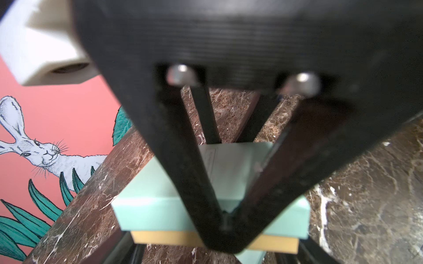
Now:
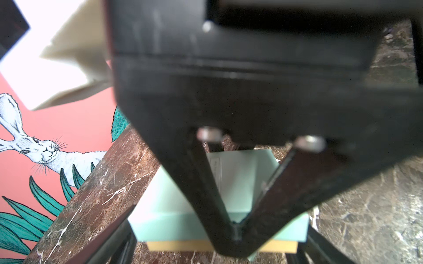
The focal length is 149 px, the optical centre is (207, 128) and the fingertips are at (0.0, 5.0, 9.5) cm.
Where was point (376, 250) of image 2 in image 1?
out of view
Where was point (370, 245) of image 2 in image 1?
[386, 260]
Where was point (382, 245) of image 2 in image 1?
[399, 261]
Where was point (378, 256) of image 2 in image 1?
out of view
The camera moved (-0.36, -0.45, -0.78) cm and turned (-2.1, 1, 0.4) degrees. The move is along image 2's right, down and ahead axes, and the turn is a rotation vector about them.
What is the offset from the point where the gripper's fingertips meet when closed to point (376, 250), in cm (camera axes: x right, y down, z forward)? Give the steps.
In image 1: out of view, so can't triangulate
Estimated depth ≈ 15.7 cm
Right of the camera ≈ 17.9 cm
Down from the camera ≈ 12.2 cm
From the fingertips = (right, down, depth) - fingertips = (17.9, 12.2, 15.7) - (0.0, 5.0, 9.5) = (17.9, 7.2, 6.2) cm
Between the fingers? no
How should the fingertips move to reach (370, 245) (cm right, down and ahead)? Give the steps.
In image 1: (386, 260)
Lens distortion: small
Corrected for the turn = (386, 260) rotated by (2.1, -1, -0.4) degrees = (375, 247)
Parallax in x = 375 - 370 = 5 px, too small to triangulate
Estimated depth ≈ 16.1 cm
Right of the camera ≈ 17.7 cm
Down from the camera ≈ 11.9 cm
From the fingertips = (right, down, depth) - fingertips = (17.7, 11.9, 16.1) - (0.0, 5.0, 9.5) = (17.7, 6.9, 6.6) cm
Between the fingers? no
